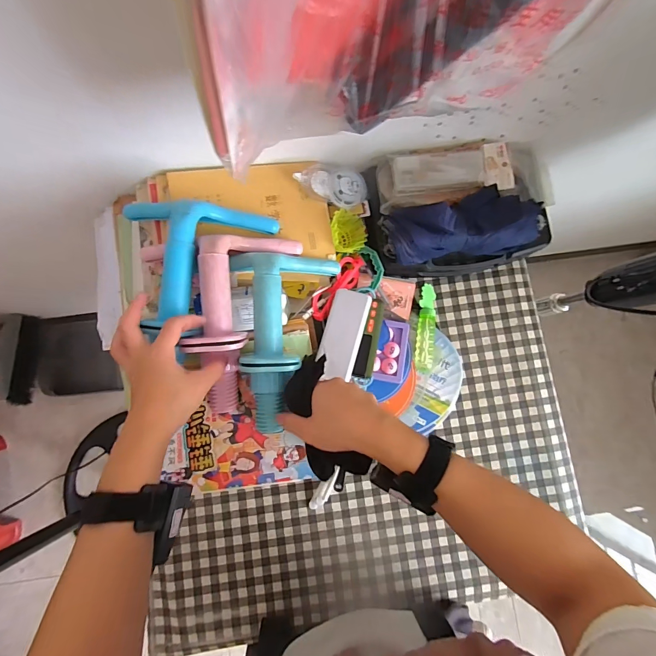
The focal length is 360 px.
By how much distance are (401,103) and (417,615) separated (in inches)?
20.66

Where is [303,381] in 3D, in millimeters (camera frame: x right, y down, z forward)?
(-27, 59, 389)

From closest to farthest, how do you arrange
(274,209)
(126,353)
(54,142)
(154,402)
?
(154,402), (126,353), (274,209), (54,142)

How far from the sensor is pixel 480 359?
573 mm

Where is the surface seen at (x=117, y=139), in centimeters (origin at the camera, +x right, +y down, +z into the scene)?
(-71.3, -63.7, 120.7)

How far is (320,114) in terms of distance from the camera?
0.905 ft

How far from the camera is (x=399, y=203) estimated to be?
51.8 centimetres

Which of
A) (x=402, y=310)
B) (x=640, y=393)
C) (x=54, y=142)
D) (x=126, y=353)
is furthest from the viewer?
(x=640, y=393)

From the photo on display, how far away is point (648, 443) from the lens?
4.000 ft

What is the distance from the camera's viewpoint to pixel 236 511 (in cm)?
53.4

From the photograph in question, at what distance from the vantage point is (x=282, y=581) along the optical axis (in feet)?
1.704

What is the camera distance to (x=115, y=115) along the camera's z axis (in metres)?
1.167

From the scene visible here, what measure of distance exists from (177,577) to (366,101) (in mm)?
634

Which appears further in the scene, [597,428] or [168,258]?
[597,428]

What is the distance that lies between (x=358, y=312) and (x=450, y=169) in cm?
24.5

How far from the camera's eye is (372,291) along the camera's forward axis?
54.1 cm

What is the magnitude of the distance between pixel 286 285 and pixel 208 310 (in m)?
0.138

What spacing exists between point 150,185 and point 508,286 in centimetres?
56.9

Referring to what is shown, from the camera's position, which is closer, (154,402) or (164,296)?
(154,402)

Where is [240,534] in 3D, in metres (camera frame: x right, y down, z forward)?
(-0.129, 0.306, 0.528)

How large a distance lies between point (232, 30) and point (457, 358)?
0.493m

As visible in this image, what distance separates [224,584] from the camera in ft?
1.687

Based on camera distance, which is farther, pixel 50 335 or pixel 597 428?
pixel 597 428
